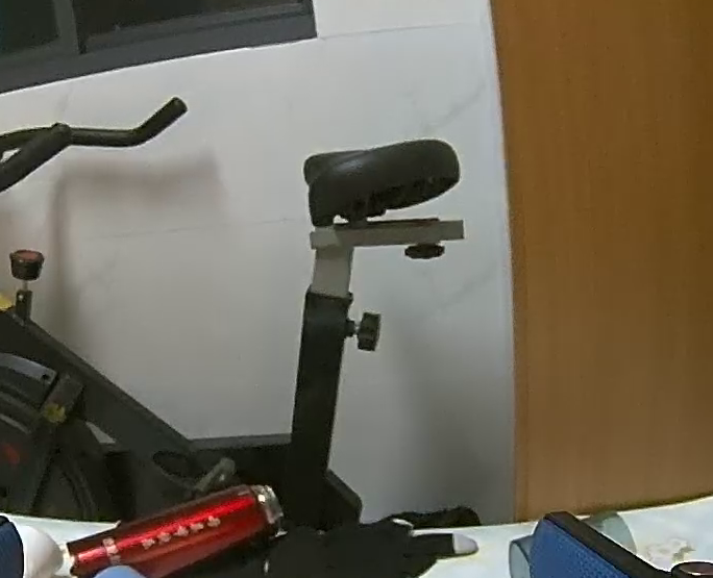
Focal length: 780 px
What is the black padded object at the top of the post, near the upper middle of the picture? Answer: An exercise bike seat
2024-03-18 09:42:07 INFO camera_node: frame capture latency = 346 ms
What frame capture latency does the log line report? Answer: 346 ms
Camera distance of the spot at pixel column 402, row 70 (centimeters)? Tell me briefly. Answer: I'd say 118 centimetres.
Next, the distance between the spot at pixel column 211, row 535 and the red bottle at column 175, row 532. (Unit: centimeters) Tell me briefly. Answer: The distance is about 3 centimetres.
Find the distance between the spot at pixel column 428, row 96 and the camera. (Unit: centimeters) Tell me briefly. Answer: About 119 centimetres.
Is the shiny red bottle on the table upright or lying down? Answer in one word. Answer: Lying
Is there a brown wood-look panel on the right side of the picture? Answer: Yes, a brown wood-look panel fills much of the right side.
